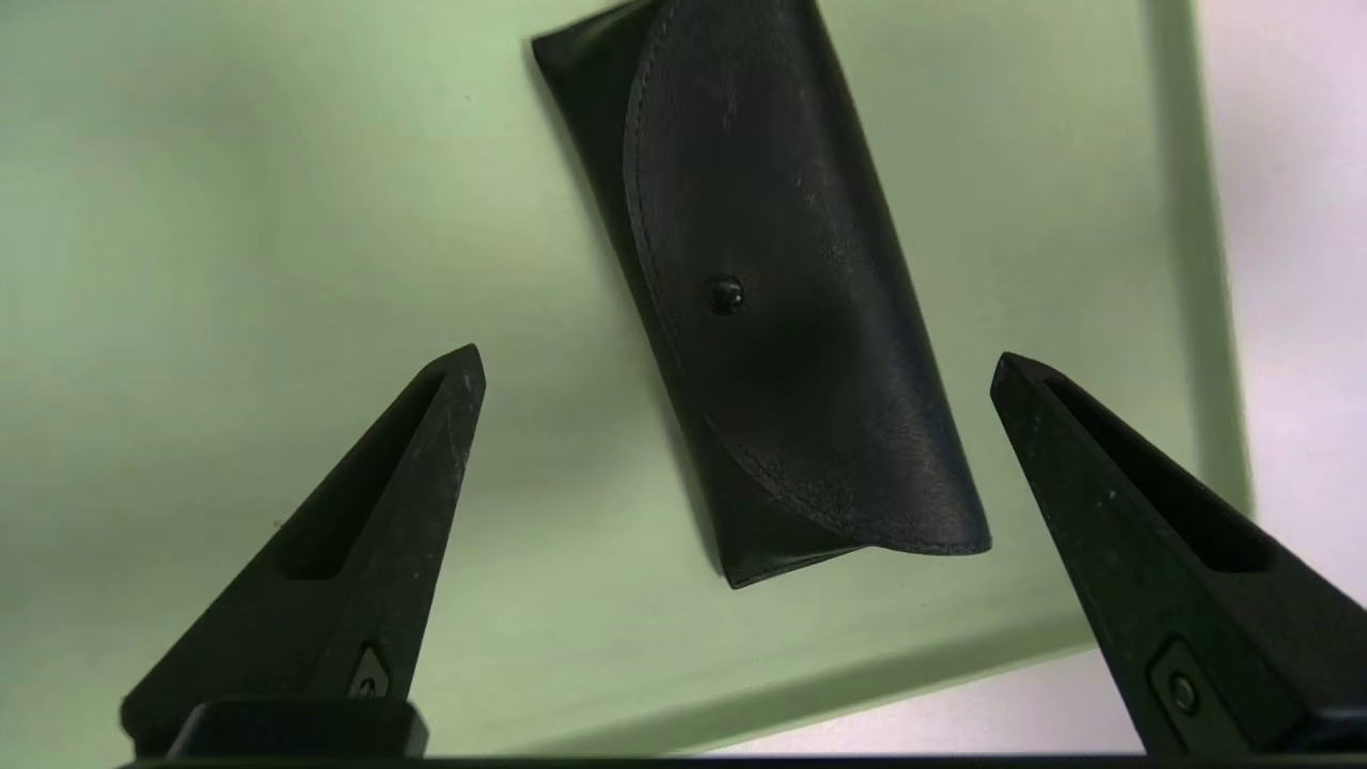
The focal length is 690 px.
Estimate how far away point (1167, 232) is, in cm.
22.5
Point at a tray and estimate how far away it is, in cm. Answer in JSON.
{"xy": [296, 206], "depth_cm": 18.5}
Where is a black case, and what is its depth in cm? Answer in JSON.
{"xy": [700, 92], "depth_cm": 16.7}
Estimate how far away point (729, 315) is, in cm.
17.4
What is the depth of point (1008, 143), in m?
0.215
